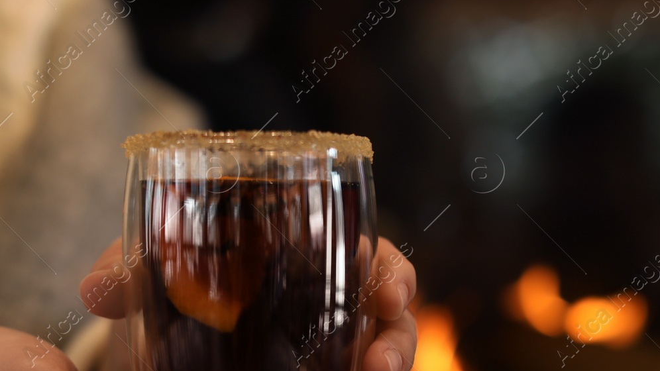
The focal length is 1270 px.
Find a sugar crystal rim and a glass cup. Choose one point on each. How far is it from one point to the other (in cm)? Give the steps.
Sugar crystal rim: pixel (252, 140), depth: about 40.0 cm
Glass cup: pixel (249, 305), depth: about 41.0 cm
Difference in the image plane: about 5.2 cm
Depth difference = 41.0 - 40.0 = 1.0 cm
Straight-line distance = sqrt(difference in the image plane^2 + depth difference^2) = sqrt(5.2^2 + 1.0^2) = 5.3 cm
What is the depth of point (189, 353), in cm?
42.1
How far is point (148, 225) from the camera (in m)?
0.425
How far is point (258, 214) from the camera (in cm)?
40.5
